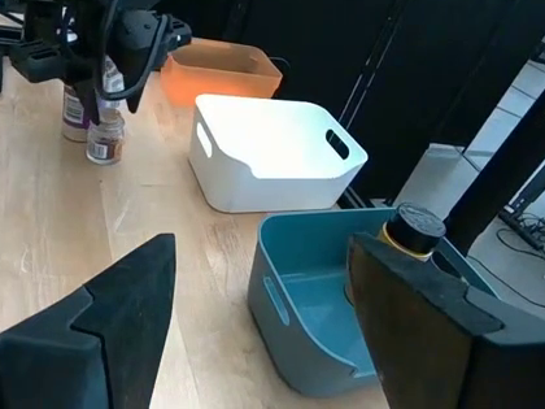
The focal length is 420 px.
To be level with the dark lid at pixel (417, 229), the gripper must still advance 22.3 centimetres.
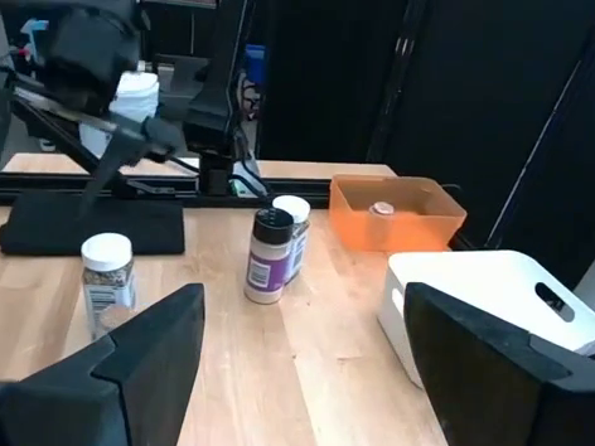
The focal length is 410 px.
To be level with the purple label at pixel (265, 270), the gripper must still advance 32.7 centimetres.
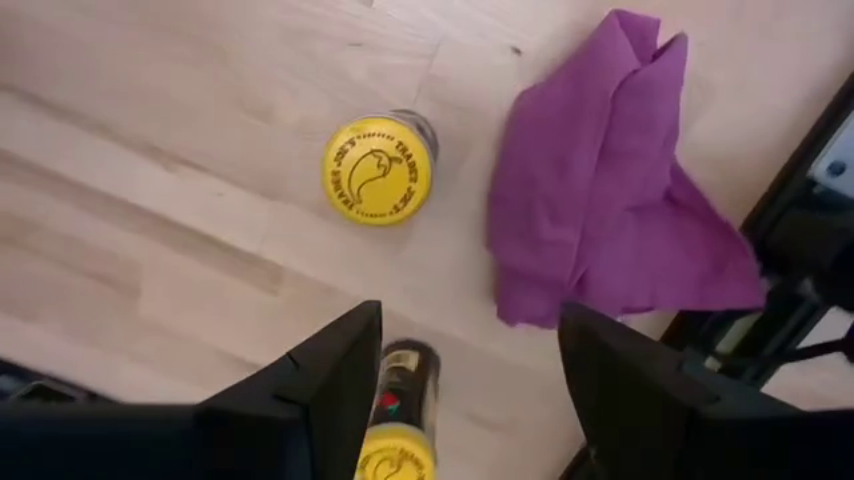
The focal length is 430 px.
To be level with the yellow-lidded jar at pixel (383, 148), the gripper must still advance 9.1 centimetres.
